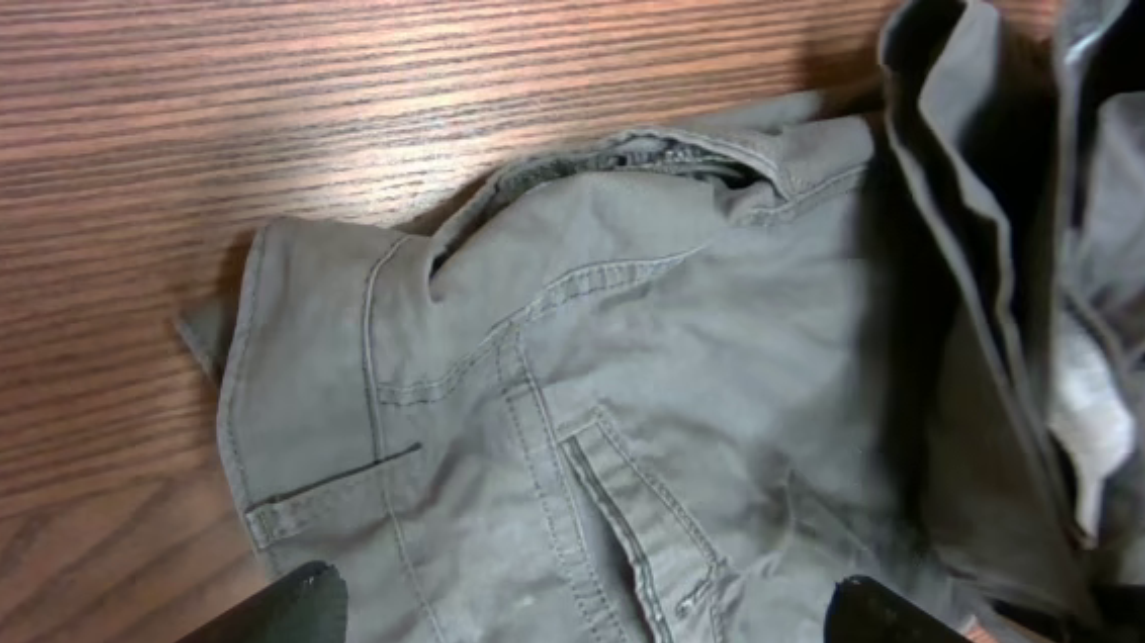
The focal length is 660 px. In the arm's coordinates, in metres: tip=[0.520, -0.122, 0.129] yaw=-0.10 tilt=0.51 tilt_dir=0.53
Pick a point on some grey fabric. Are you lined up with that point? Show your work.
Grey fabric: pixel (640, 405)
Where the gripper would land: (430, 417)
Offset right in the image ≈ 0.072 m
Offset up in the image ≈ -0.002 m
Image right, in the arm's axes = (cos(yaw), sin(yaw)) = (cos(-0.10), sin(-0.10)) = (0.995, -0.100)
Image up, in the arm's axes = (-sin(yaw), cos(yaw)) = (0.100, 0.995)
Move = offset right · image right + offset up · image up = 0.072 · (0.995, -0.100) + (-0.002) · (0.100, 0.995) = (0.071, -0.009) m
Goal = tip + move = (0.520, -0.122) + (0.071, -0.009) = (0.591, -0.131) m
Length of the move = √(0.071² + (-0.009)²) = 0.072 m
Lined up (within 0.02 m)? 0.072 ≥ 0.02, so no
